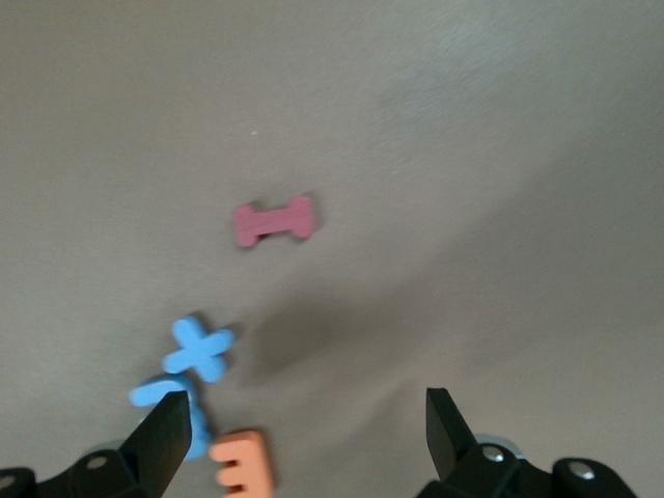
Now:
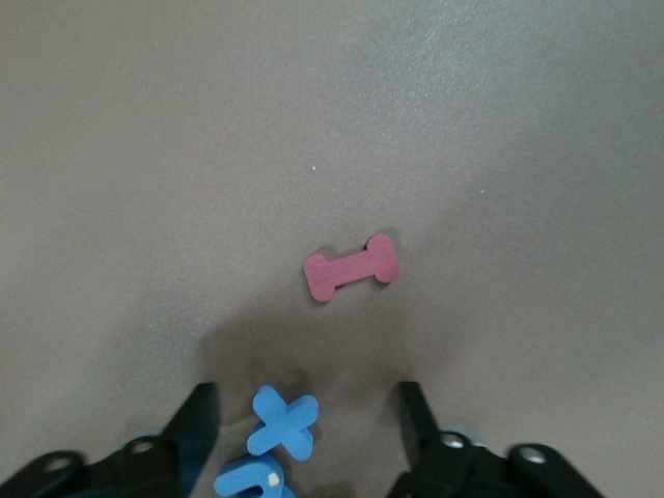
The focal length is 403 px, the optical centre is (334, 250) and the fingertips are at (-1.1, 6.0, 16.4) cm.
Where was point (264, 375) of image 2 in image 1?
[188, 305]
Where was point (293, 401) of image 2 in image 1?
[212, 330]
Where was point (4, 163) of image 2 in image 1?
out of view
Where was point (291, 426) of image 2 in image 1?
[206, 352]
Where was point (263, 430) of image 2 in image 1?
[180, 352]
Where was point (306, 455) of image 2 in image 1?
[216, 379]
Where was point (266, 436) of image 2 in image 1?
[182, 358]
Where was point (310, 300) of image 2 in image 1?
[235, 244]
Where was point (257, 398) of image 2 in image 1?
[178, 324]
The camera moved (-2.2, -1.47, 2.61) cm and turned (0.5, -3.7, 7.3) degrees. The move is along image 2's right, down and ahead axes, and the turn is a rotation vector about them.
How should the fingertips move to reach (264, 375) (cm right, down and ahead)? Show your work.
Same point in image 1: (188, 305)
Lens distortion: small
With the camera's turn undone = (188, 305) rotated by (-0.5, 3.7, -7.3) degrees = (225, 324)
Shift in y = 324 - 375 = -51 px
Pixels from centre = 324 - 250 = 74 px
Depth = (focal length × move down - pixels from centre × move ahead) / shift = (403 × (-1.47) - 74 × 2.61) / (-51) = (-592.41 - 193.14) / (-51) = -785.55 / (-51) = 15.4 cm
Right of the camera = (x - centre x) × depth / focal length = (264 - 334) × 15.4 / 403 = -2.7 cm
Down from the camera = (y - centre y) × depth / focal length = (375 - 250) × 15.4 / 403 = 4.8 cm
From the fingertips = (right, down, depth) - fingertips = (-2.7, 4.8, 15.4) - (-1.1, 6.0, 16.4) = (-1.6, -1.2, -1.0) cm
Between the fingers? maybe
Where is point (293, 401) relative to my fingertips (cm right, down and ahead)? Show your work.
Same point in image 1: (212, 330)
Lens distortion: small
With the camera's turn undone = (212, 330) rotated by (-0.5, 3.7, -7.3) degrees = (251, 345)
Shift in y = 345 - 401 = -56 px
Pixels from centre = 345 - 250 = 95 px
Depth = (focal length × move down - pixels from centre × move ahead) / shift = (403 × (-1.47) - 95 × 2.61) / (-56) = (-592.41 - 247.95) / (-56) = -840.36 / (-56) = 15.0 cm
Right of the camera = (x - centre x) × depth / focal length = (293 - 334) × 15.0 / 403 = -1.5 cm
Down from the camera = (y - centre y) × depth / focal length = (401 - 250) × 15.0 / 403 = 5.6 cm
From the fingertips = (right, down, depth) - fingertips = (-1.5, 5.6, 15.0) - (-1.1, 6.0, 16.4) = (-0.4, -0.4, -1.4) cm
Between the fingers? yes
